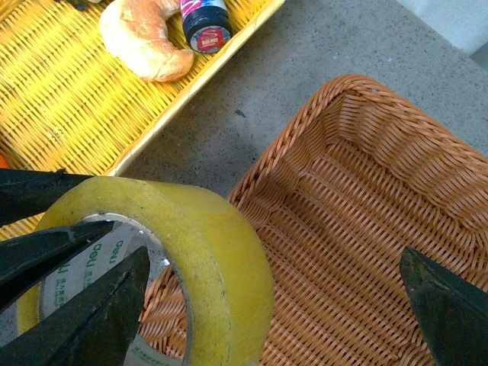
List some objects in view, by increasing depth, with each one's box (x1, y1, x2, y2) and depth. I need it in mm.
- croissant: [100, 0, 194, 82]; 284 mm
- brown wicker basket: [229, 75, 488, 365]; 294 mm
- yellow woven basket: [0, 0, 284, 175]; 328 mm

